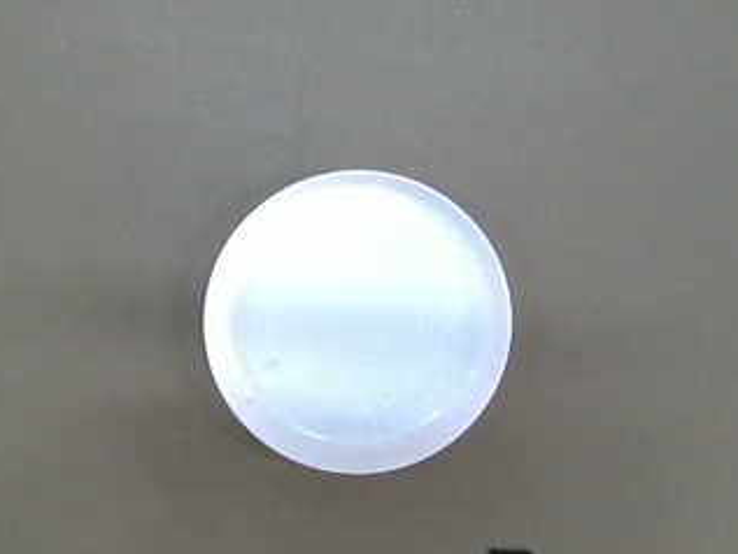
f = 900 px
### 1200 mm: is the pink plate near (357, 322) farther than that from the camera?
no

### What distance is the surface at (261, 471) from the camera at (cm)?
Estimated at 57 cm.

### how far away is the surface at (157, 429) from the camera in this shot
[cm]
Roughly 56 cm from the viewpoint.

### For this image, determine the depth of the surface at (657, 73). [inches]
Its depth is about 22 in.

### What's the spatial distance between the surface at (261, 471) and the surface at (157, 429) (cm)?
Somewhere around 7 cm.

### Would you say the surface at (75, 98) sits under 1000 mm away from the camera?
yes

